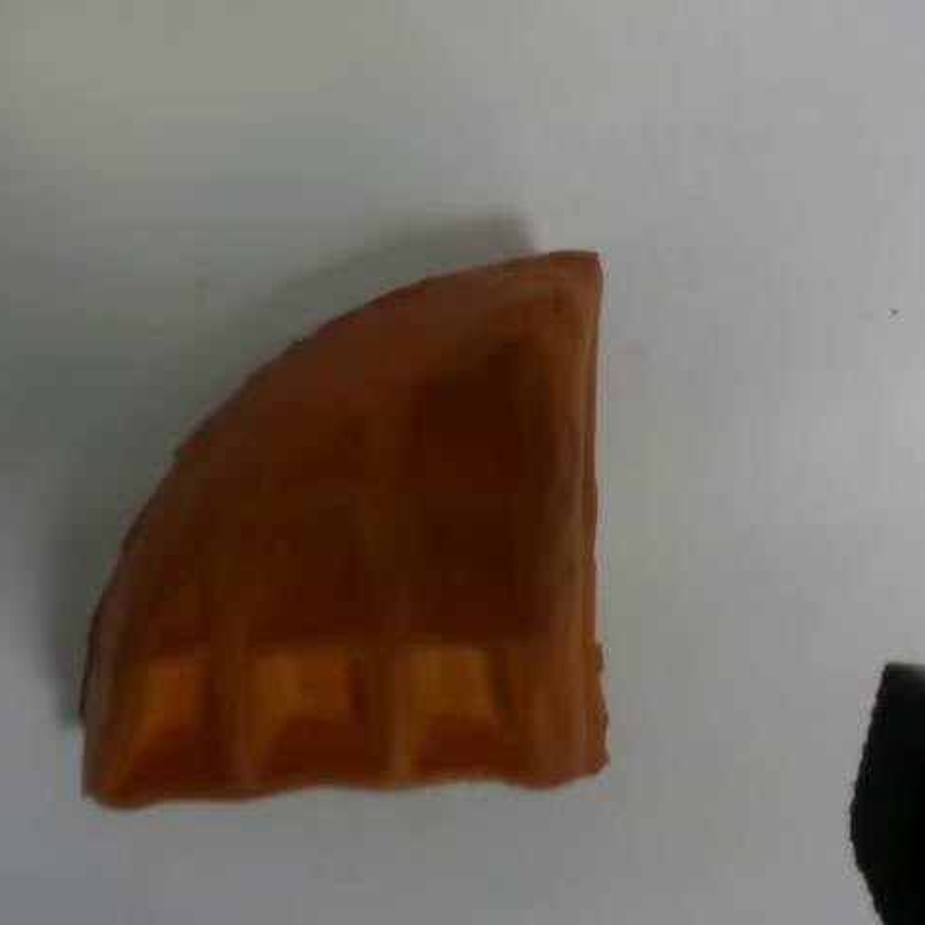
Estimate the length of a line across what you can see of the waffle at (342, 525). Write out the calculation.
Actual size ≈ 7.0 cm
Endpoints: (340, 317), (346, 785)
Size in pixels = sqrt((346 - 340)^2 + (785 - 317)^2) = 468 px
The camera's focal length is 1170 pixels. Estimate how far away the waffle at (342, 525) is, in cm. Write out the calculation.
Distance from the camera = focal length * actual size / size in pixels = 1170 * 7.0 / 468 = 17.5 cm
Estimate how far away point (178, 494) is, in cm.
16.9
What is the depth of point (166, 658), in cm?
16.8
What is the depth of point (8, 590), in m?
0.20
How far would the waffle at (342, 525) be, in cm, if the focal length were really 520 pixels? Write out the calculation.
Distance from the camera = focal length * actual size / size in pixels = 520 * 7.0 / 468 = 7.8 cm
